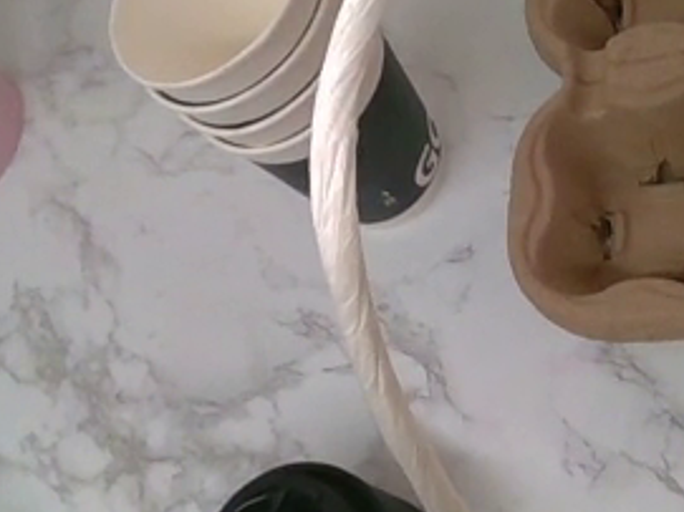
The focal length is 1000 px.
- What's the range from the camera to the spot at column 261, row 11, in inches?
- The camera is 15.4 inches from the spot at column 261, row 11.
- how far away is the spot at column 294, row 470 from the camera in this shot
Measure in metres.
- 0.381 metres.
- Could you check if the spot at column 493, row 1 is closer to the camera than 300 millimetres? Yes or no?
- No.
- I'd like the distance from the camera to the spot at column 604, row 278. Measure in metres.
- It's 0.394 metres away.
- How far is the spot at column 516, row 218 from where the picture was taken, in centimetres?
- It's roughly 38.8 centimetres from the lens.
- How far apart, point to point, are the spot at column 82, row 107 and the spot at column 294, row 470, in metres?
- Looks like 0.342 metres.
